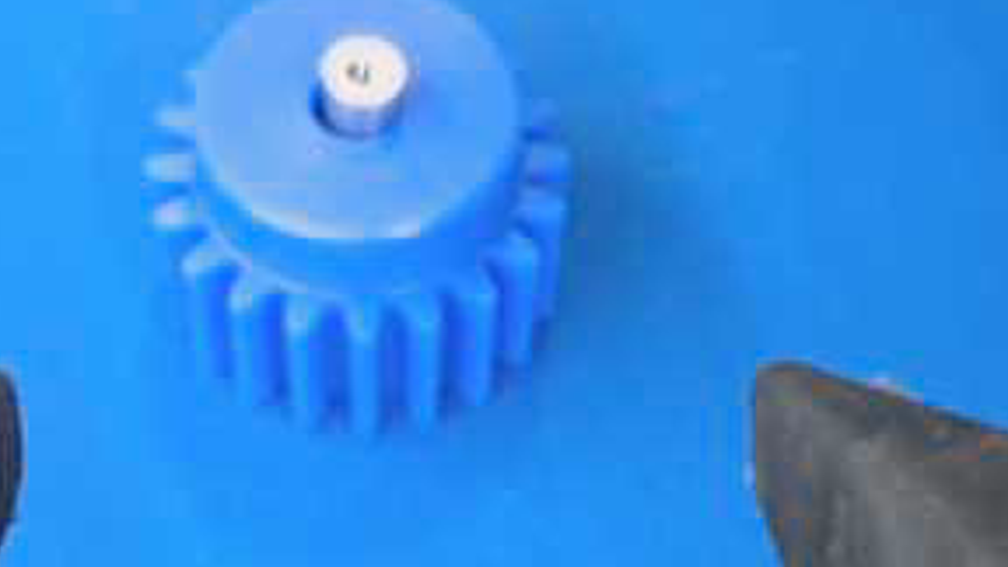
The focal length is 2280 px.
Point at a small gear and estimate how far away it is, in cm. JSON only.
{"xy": [362, 208], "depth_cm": 32.4}
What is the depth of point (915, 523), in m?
0.128
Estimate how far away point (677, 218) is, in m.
0.377
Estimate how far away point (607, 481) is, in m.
0.350
